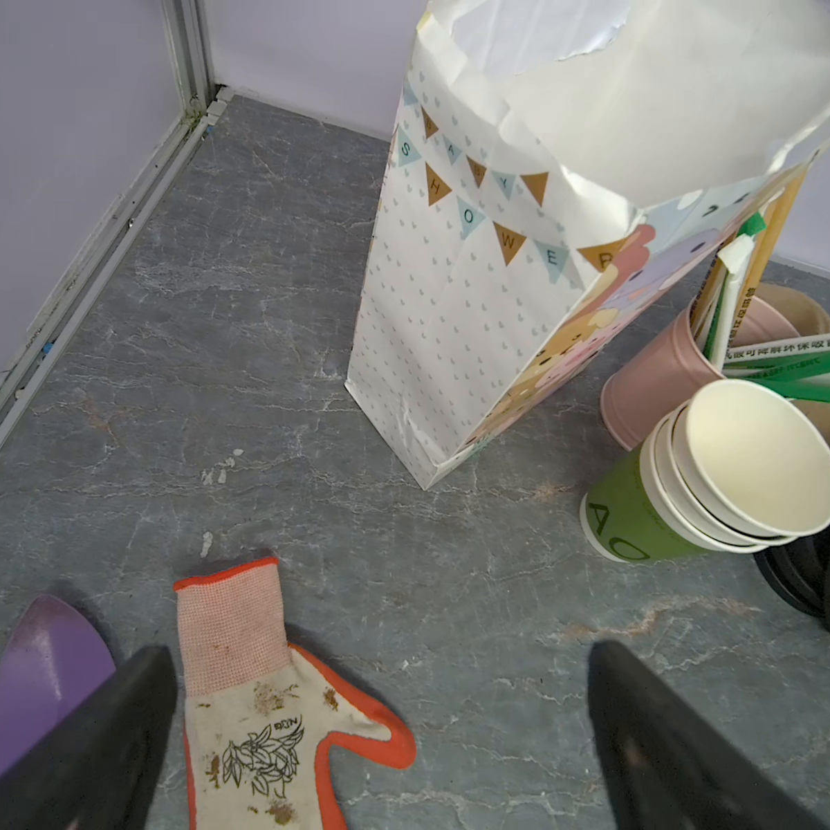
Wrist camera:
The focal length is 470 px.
[INFO] gripper tip distance to the purple scoop at (52, 669): 28.9 cm
